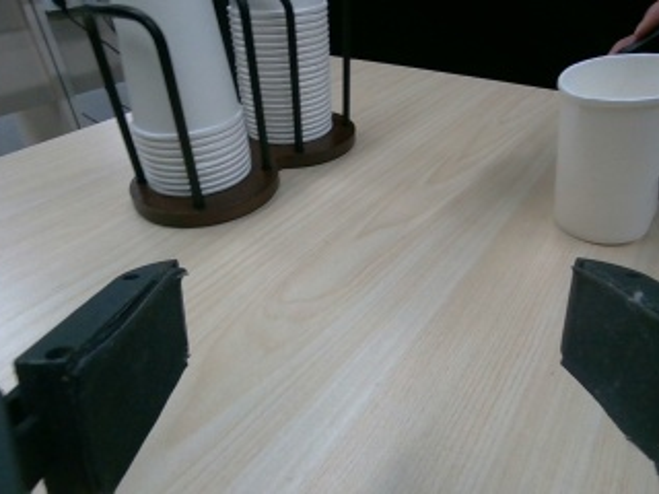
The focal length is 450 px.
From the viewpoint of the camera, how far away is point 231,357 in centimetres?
20.7

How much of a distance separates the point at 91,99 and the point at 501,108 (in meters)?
1.493

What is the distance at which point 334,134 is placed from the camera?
1.257 ft

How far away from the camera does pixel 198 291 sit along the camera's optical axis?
245mm

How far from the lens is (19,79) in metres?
1.327

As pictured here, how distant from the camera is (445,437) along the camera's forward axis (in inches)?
6.76

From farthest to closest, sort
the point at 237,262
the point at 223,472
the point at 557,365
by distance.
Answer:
the point at 237,262, the point at 557,365, the point at 223,472

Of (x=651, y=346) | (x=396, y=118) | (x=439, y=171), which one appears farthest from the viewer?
(x=396, y=118)

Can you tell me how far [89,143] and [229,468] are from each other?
1.185 feet

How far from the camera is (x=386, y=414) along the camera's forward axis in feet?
0.592

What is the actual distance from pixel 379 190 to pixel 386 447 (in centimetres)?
19.8

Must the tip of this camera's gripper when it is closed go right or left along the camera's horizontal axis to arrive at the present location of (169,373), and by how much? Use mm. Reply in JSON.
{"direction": "left", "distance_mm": 42}

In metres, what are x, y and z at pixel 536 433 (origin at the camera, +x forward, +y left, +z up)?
(0.171, -0.081, -0.073)

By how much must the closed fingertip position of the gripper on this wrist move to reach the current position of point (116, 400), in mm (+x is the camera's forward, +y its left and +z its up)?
(-45, 45, -16)

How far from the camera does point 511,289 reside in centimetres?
23.8

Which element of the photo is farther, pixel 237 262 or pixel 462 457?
pixel 237 262

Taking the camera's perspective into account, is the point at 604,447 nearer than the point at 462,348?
Yes

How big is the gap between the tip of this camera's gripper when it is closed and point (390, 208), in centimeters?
19.8

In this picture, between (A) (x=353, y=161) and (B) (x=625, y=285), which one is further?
(A) (x=353, y=161)

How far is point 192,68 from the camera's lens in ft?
0.872

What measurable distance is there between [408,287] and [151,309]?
180mm

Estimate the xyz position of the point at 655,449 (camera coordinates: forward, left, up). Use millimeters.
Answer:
(67, -51, -31)

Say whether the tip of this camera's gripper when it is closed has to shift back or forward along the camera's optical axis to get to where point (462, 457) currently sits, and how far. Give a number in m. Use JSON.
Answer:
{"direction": "forward", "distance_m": 0.052}

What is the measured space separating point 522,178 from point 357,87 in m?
0.257

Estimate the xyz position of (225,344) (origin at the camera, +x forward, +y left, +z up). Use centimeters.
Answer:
(21.4, 4.9, -4.7)

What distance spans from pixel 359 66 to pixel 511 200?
36.1 centimetres

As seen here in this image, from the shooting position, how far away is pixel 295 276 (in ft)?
0.826
